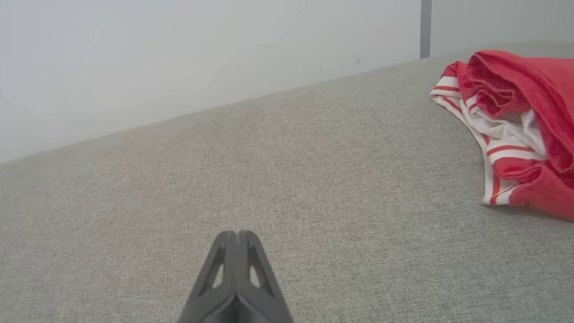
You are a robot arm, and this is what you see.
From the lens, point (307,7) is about 0.584 m away.
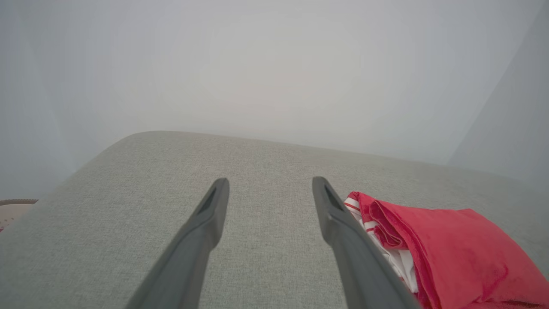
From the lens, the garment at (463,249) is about 0.216 m away.
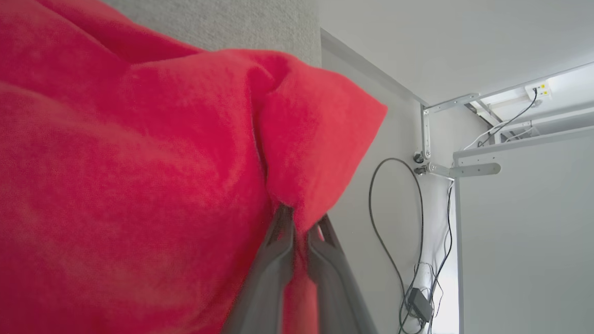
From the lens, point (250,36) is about 0.193 m away.
